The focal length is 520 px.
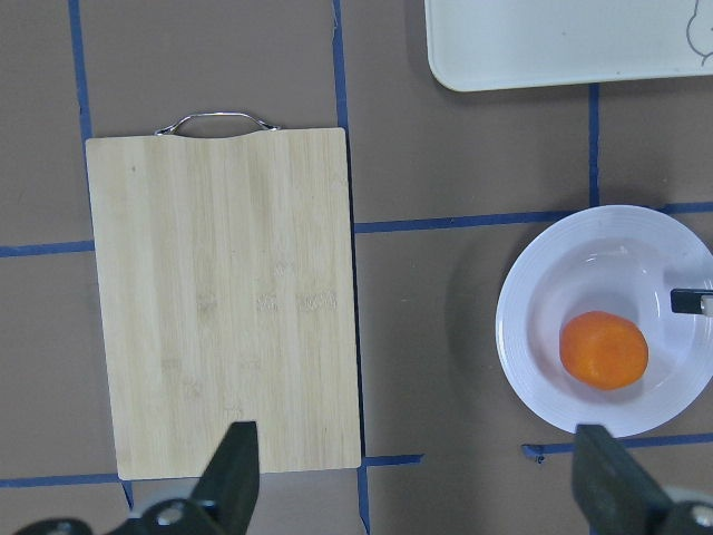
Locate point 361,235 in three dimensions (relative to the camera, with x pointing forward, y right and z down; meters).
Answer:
(0.504, 0.002, -0.033)

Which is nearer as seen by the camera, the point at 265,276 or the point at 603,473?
the point at 603,473

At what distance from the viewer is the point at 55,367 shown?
20.04 inches

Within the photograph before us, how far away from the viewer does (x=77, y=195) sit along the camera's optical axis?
490 millimetres

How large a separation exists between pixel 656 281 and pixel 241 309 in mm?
402

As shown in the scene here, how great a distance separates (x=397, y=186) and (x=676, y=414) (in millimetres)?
348

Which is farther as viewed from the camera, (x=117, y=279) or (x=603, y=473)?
(x=117, y=279)

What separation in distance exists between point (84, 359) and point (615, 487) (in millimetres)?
511

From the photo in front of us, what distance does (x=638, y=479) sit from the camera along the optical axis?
115mm

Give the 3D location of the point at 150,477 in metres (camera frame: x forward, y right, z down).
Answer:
(0.514, -0.208, 0.207)

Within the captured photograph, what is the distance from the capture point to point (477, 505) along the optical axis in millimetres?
536

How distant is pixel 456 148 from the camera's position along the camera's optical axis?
0.495 m

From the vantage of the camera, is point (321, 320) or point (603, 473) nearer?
point (603, 473)

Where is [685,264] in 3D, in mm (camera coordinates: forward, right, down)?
(483, 306, -5)

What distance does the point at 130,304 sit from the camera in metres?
0.496

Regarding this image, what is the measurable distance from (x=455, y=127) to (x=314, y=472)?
0.369 meters

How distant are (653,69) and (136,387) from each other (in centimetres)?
58.4

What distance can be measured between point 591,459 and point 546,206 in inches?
15.93

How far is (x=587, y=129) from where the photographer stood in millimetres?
496

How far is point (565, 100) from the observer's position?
49.2 centimetres

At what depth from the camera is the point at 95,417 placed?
1.691ft
